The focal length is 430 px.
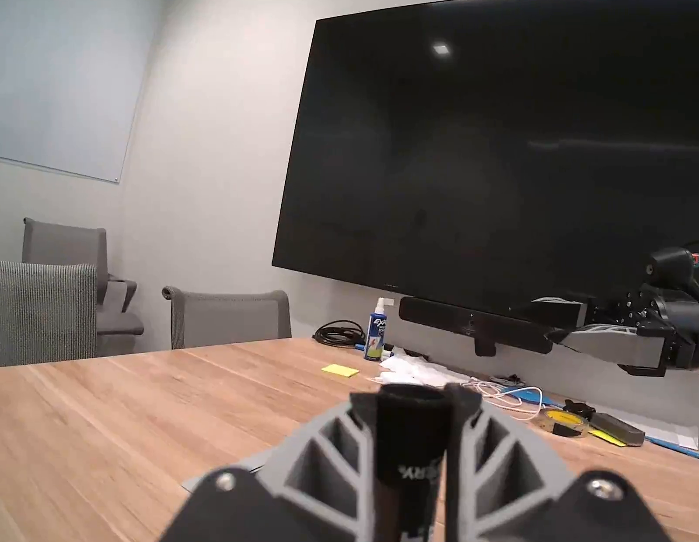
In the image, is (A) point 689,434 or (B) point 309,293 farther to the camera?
(B) point 309,293

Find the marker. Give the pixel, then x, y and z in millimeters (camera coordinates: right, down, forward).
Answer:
(406,459), at (13, 46, 100)

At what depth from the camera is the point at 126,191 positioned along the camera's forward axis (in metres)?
2.489

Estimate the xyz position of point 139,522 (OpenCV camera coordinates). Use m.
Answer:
(-0.214, 0.246, 0.401)

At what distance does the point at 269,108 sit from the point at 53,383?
1474 millimetres

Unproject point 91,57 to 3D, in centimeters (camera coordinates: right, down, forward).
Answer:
(-142.0, -115.5, 223.9)

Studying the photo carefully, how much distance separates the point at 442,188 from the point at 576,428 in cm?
75.8

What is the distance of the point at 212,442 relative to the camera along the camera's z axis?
23.81 inches

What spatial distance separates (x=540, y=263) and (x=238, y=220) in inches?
52.59

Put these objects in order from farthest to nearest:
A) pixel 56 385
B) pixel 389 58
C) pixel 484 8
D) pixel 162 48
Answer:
1. pixel 162 48
2. pixel 389 58
3. pixel 484 8
4. pixel 56 385

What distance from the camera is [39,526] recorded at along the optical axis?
0.358 m

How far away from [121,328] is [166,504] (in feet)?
6.260

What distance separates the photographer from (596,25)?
3.355ft

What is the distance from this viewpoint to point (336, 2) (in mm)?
1714

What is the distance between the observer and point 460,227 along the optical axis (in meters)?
1.210

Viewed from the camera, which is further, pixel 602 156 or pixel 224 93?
pixel 224 93

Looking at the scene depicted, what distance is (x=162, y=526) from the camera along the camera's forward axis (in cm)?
40.3

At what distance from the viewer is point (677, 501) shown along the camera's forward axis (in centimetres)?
54.4
